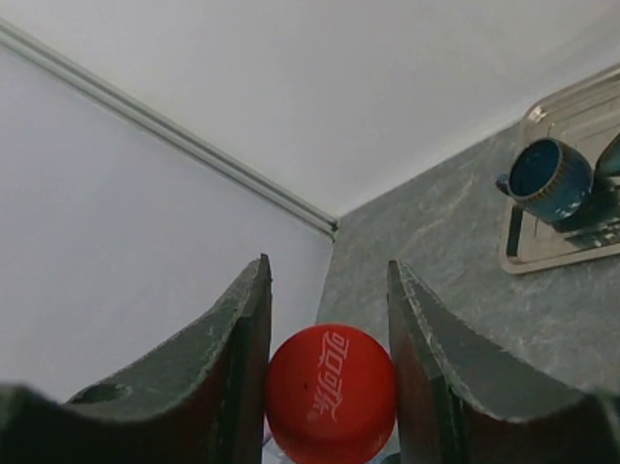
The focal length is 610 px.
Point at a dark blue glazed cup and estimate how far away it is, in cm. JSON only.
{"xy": [549, 179], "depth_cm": 67.3}
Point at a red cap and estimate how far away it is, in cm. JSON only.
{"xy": [330, 390], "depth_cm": 12.1}
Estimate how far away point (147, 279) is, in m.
0.954
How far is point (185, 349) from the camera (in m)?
0.092
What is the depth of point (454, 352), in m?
0.090
